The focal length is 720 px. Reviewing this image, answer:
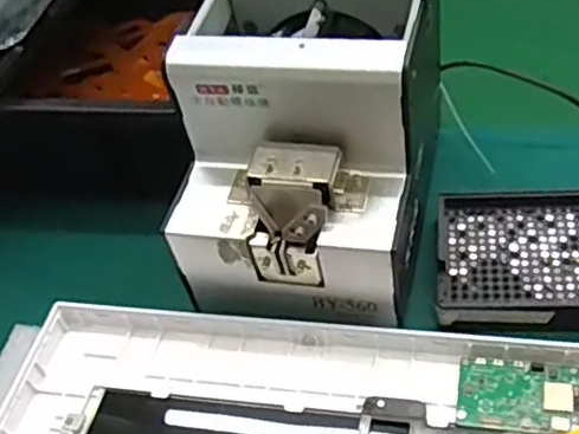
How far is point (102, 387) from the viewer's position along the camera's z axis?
16.13 inches

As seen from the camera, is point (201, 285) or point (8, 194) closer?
point (201, 285)

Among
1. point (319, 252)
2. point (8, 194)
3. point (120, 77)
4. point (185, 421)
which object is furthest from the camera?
point (185, 421)

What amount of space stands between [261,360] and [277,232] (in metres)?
0.074

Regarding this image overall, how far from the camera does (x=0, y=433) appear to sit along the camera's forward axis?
1.286 ft

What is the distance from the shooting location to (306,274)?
0.384 metres

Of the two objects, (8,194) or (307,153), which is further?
(8,194)

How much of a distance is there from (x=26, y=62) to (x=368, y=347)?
0.323 metres

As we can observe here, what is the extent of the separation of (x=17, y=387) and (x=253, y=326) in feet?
0.437

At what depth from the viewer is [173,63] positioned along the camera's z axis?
377mm

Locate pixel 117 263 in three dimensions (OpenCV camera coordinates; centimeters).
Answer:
(-18.7, 5.2, 81.1)

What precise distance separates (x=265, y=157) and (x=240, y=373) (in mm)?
119

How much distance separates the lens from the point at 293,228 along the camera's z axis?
0.374 m

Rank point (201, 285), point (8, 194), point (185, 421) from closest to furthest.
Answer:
point (201, 285)
point (8, 194)
point (185, 421)

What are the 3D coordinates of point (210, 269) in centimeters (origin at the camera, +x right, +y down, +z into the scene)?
(-4.3, 2.9, 40.3)

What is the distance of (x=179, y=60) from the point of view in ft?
1.239

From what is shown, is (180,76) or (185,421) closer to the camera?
(180,76)

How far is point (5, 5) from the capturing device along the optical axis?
1.474 feet

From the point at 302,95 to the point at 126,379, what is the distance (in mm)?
186

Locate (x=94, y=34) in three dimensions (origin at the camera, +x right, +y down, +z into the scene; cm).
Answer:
(-17.4, -16.2, 68.5)

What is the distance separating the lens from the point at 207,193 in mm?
403

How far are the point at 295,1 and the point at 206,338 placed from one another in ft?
0.659

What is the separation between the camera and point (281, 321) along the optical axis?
0.402 meters
